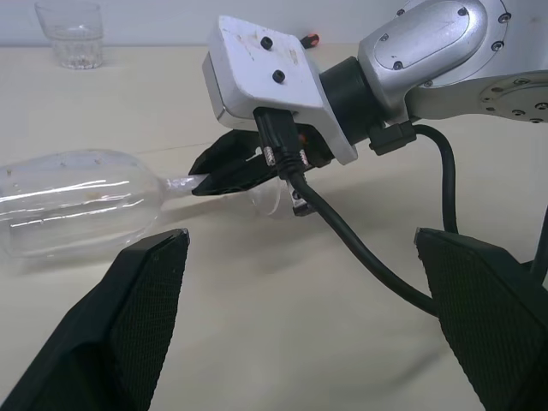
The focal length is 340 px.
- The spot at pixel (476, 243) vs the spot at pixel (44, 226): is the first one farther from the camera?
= no
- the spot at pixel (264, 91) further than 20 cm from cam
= no
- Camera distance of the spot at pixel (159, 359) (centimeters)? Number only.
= 7.8
